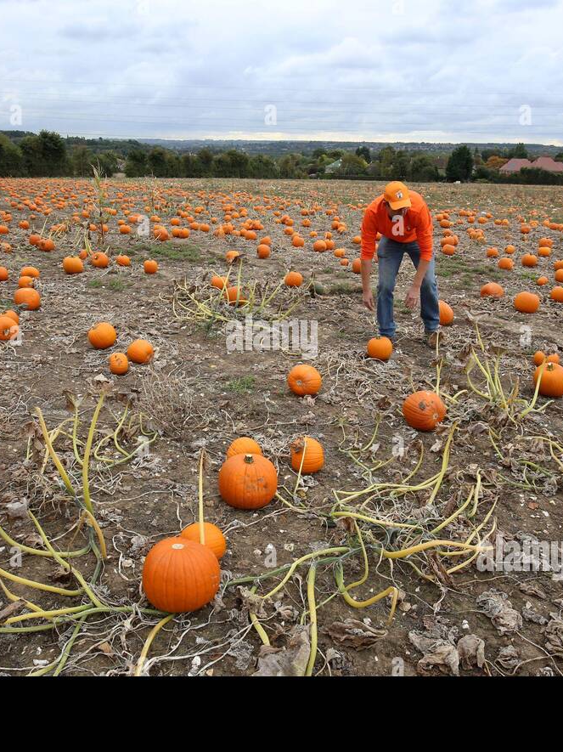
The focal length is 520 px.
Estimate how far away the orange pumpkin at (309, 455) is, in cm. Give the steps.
Opposite edges: (307, 436), (307, 474)
True size ≈ 29.5 cm
Size in pixels = 474 - 436 = 38 px
Depth = focal length · true size / size in pixels = 520 · 29.5 / 38 = 403.7 cm
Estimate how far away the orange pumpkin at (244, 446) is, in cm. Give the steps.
Opposite edges: (225, 453), (262, 450)
True size ≈ 27.3 cm
Size in pixels = √((262 - 225)² + (453 - 450)²) = 37 px
Depth = focal length · true size / size in pixels = 520 · 27.3 / 37 = 383.7 cm
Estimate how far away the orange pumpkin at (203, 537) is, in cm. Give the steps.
Opposite edges: (183, 529), (224, 554)
True size ≈ 28.6 cm
Size in pixels = √((224 - 183)² + (554 - 529)²) = 48 px
Depth = focal length · true size / size in pixels = 520 · 28.6 / 48 = 309.8 cm
